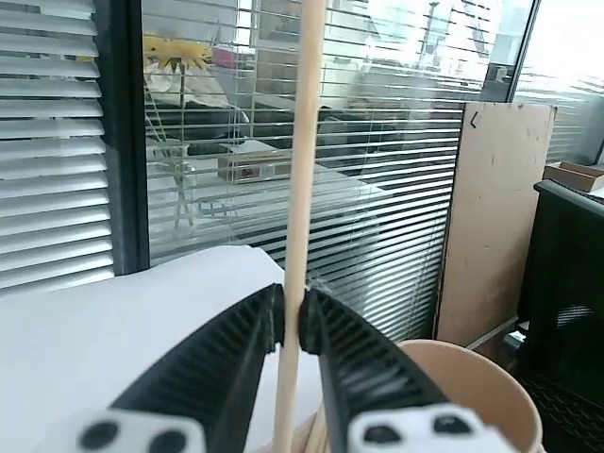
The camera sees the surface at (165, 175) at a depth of 62.3 cm.
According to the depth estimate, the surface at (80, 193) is 54.2 cm from the camera.
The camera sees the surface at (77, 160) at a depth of 52.7 cm.
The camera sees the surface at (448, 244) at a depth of 105.2 cm.
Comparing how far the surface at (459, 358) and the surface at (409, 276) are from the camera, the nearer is the surface at (459, 358).
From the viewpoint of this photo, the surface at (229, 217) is 72.4 cm away.
